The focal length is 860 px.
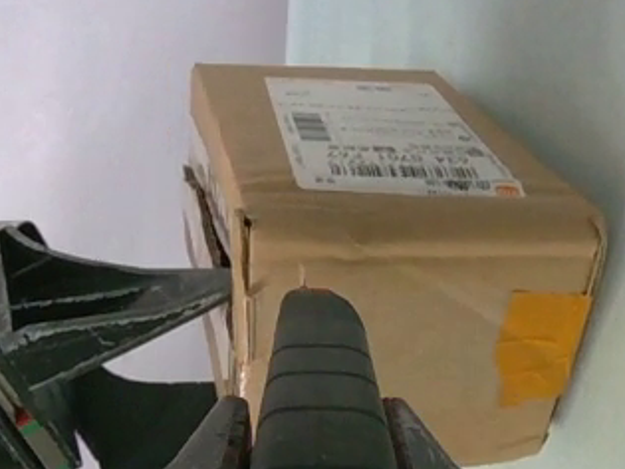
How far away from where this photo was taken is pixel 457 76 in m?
0.424

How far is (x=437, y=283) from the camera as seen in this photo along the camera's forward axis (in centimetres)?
26.2

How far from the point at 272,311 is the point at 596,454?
125 mm

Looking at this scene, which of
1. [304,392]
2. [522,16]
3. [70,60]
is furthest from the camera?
[70,60]

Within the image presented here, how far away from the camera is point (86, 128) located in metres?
0.783

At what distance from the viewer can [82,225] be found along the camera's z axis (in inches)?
30.47

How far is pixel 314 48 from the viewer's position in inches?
26.96

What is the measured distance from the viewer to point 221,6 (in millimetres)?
832

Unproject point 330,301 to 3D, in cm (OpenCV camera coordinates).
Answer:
(0.3, 1.3, 16.3)

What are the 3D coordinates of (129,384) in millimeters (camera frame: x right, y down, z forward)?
(-77, 63, 358)

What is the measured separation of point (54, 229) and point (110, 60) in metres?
0.162

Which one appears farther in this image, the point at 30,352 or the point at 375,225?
the point at 30,352

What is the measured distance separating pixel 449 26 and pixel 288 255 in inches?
8.94

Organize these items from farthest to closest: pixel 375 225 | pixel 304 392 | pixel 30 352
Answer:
pixel 30 352 > pixel 375 225 > pixel 304 392

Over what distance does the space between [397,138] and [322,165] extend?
0.041 metres

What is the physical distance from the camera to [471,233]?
0.258 metres

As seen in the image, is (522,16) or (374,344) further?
(522,16)

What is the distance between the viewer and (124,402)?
35.1 cm

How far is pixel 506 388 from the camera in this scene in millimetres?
293

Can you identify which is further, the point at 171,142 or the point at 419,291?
the point at 171,142

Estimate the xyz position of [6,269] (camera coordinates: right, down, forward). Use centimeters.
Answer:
(-12.1, 1.4, 33.9)

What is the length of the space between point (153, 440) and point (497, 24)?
23.3 centimetres

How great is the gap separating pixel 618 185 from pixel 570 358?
61 mm
